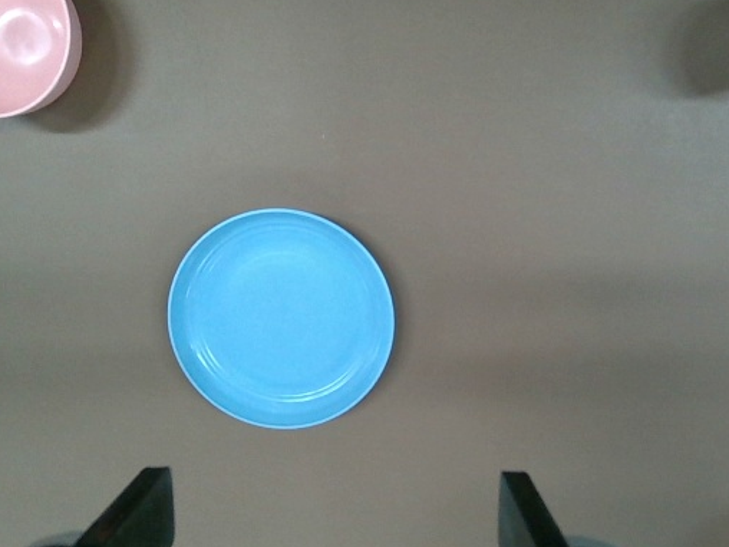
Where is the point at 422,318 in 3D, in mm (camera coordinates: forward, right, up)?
(506, 53, -41)

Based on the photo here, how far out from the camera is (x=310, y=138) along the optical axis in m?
0.482

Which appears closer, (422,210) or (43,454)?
(422,210)

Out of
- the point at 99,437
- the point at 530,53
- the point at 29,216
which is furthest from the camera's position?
the point at 99,437

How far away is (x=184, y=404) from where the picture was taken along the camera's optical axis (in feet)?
1.738

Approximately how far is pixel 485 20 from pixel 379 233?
0.198 meters

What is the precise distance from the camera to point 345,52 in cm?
46.8

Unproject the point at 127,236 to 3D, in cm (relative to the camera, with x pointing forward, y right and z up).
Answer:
(50.3, -21.3, 3.3)

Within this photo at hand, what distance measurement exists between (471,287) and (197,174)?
26.3cm

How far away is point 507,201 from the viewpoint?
19.06 inches

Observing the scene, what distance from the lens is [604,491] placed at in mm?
529

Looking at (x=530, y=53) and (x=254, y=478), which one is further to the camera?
(x=254, y=478)

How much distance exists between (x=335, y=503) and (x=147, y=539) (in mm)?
440

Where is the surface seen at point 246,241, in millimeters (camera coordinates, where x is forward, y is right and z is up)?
(495, -104, 28)

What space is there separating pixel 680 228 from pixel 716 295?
7.1 cm

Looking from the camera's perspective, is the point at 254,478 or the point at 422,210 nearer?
the point at 422,210

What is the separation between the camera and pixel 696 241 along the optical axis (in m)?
0.484

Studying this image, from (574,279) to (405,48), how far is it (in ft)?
0.819

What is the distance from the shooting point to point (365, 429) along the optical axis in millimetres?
527

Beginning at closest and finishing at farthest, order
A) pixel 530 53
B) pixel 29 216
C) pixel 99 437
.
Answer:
pixel 530 53 < pixel 29 216 < pixel 99 437

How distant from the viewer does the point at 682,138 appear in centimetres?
46.9

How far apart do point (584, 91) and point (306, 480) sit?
437 millimetres

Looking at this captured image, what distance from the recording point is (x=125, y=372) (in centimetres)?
52.6
